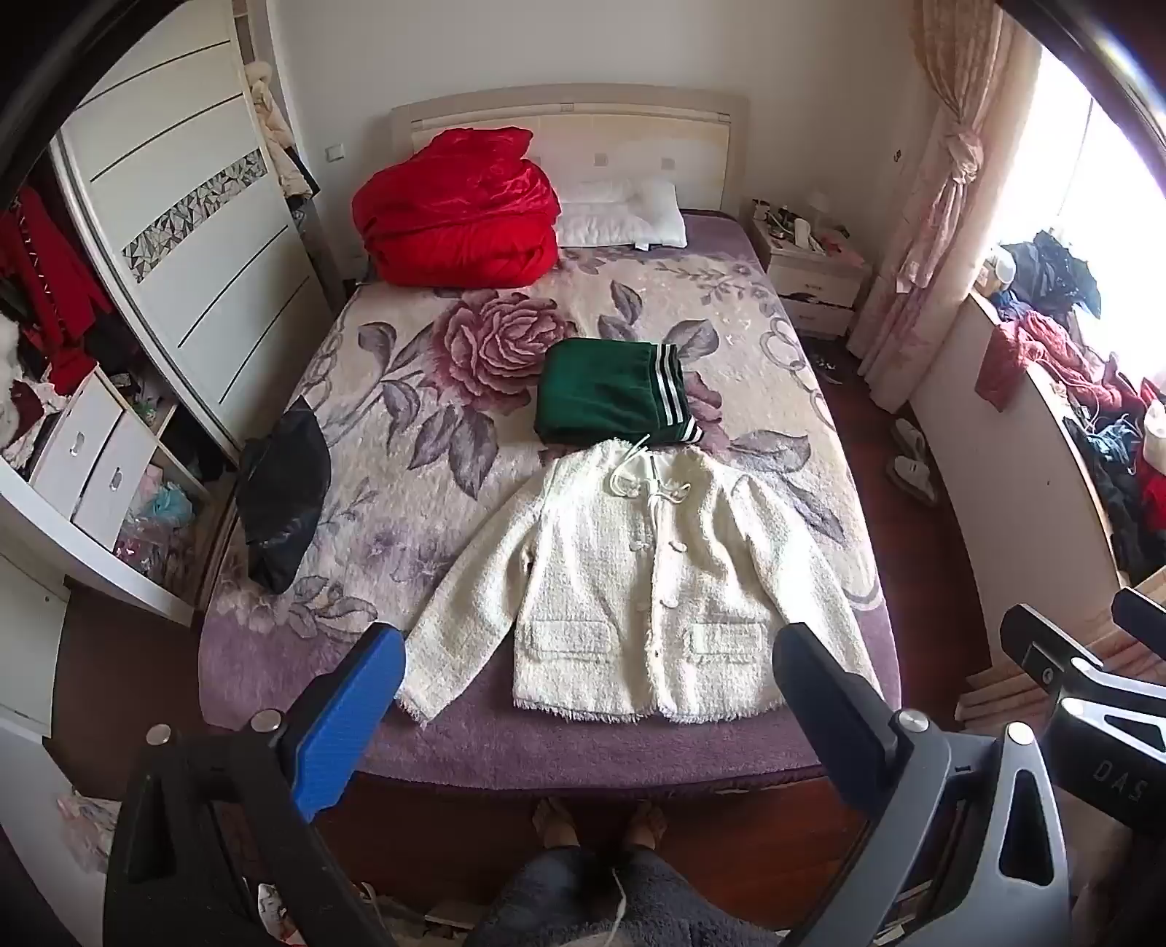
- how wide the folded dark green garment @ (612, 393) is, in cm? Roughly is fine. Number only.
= 31
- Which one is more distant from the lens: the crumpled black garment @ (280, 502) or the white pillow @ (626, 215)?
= white pillow
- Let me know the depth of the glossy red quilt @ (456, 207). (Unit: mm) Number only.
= 1079
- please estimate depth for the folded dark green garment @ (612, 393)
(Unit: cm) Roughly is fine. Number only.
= 92
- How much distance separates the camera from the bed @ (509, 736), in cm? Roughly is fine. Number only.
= 64
